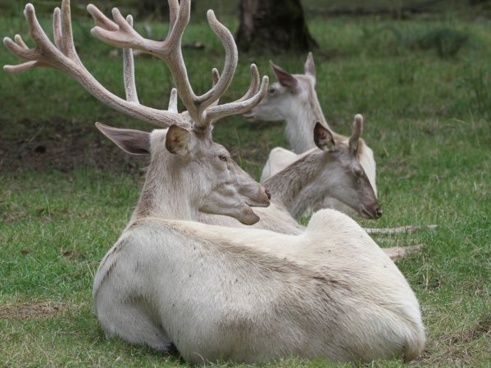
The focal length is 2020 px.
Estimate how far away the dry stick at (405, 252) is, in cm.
1204.7
